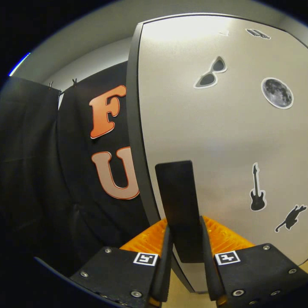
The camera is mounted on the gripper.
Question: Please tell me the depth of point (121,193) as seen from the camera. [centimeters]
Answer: 68.3cm.

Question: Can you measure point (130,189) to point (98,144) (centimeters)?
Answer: 32.9cm.

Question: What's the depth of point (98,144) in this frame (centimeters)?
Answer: 73.8cm.

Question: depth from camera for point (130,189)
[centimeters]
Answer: 66.3cm.

